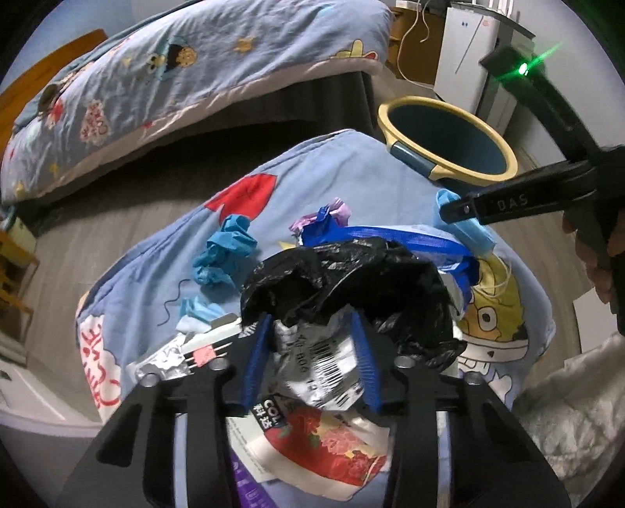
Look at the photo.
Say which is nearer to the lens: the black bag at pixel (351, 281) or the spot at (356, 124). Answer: The black bag at pixel (351, 281) is nearer the lens.
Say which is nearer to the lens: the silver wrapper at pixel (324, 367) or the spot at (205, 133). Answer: The silver wrapper at pixel (324, 367) is nearer the lens.
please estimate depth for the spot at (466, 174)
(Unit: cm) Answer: The depth is 25.1 centimeters.
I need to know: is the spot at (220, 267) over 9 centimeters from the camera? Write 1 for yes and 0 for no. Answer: 1
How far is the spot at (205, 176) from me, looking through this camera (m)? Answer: Looks like 0.656 meters.
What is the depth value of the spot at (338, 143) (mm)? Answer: Estimated at 320 millimeters.
